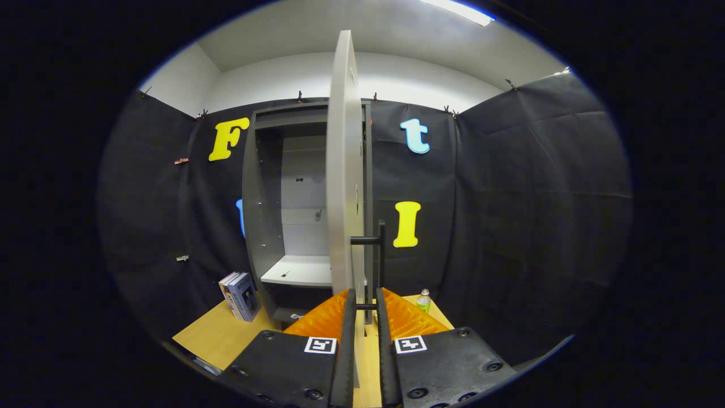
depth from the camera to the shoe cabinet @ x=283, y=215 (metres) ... 0.750
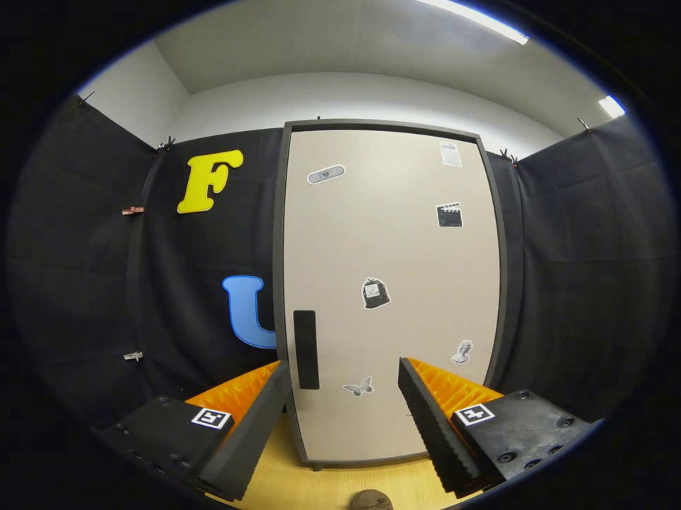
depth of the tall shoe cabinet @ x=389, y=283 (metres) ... 0.321
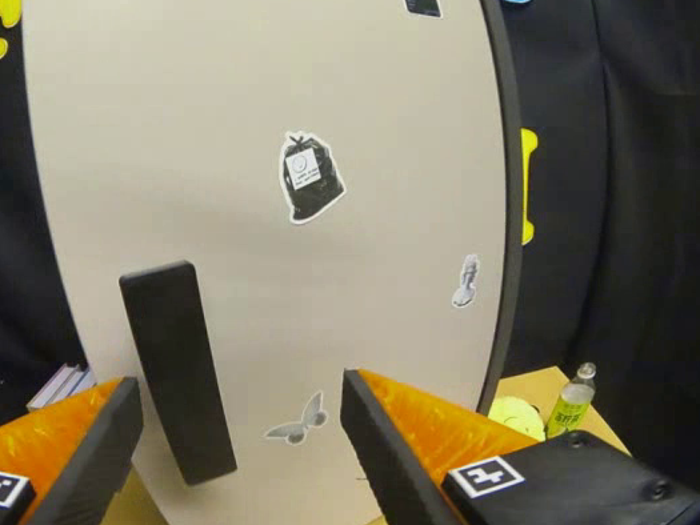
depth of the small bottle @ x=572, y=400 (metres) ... 0.631
